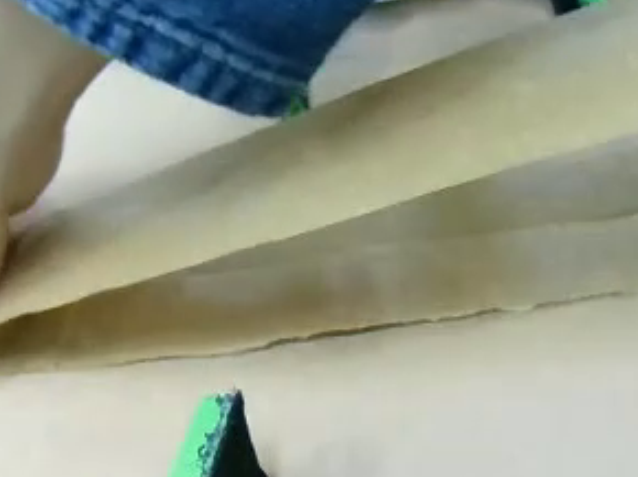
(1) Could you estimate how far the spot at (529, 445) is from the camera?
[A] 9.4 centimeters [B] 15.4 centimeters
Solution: B
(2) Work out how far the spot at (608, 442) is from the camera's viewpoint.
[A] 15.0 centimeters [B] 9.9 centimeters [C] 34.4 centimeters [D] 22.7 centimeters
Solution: A
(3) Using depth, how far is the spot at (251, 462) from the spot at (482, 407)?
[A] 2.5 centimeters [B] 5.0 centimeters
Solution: B
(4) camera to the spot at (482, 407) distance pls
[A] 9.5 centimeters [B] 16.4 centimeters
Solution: B
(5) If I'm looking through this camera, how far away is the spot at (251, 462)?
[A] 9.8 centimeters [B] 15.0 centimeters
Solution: B
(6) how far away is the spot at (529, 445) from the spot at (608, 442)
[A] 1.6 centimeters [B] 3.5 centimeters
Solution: A
